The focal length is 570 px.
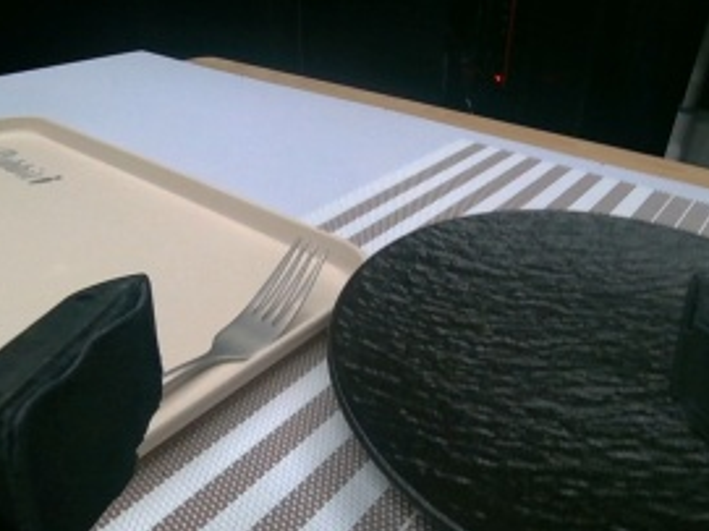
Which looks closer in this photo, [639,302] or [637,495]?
[637,495]

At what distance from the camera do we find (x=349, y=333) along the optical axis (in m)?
0.212

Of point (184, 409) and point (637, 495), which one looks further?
point (184, 409)

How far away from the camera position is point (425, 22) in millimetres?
1565

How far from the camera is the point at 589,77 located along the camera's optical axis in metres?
1.679

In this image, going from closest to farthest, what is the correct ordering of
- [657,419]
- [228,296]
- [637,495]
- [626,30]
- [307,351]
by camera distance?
[637,495] → [657,419] → [307,351] → [228,296] → [626,30]

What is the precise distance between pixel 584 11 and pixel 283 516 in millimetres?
1801

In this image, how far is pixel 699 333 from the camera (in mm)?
77

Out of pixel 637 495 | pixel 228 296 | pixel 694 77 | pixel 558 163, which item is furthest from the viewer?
pixel 694 77

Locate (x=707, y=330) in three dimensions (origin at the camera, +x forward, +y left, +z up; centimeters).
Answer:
(7.6, -4.8, -0.9)

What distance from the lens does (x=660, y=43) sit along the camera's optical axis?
1501mm

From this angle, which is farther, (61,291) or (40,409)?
(61,291)

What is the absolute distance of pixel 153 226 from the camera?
0.323m

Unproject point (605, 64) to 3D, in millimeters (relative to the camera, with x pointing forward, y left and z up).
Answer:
(1630, -730, 586)

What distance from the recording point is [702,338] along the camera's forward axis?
0.077 meters

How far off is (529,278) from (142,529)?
185 mm

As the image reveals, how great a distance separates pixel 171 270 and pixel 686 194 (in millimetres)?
325

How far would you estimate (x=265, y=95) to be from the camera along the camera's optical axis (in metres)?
0.565

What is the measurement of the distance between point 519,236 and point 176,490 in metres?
0.192

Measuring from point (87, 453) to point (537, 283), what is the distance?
22.2 centimetres

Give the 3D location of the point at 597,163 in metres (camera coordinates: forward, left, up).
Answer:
(0.419, -0.181, 0.076)

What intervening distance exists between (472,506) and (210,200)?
242mm

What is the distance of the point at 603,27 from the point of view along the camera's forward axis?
160.0cm
